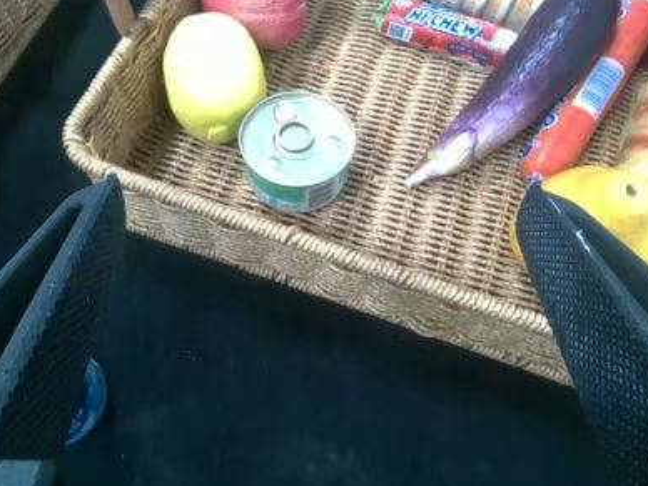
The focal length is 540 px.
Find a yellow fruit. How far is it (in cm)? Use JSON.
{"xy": [214, 72], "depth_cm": 31.5}
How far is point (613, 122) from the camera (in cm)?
36.5
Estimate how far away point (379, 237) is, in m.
0.33
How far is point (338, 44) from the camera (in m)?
0.40
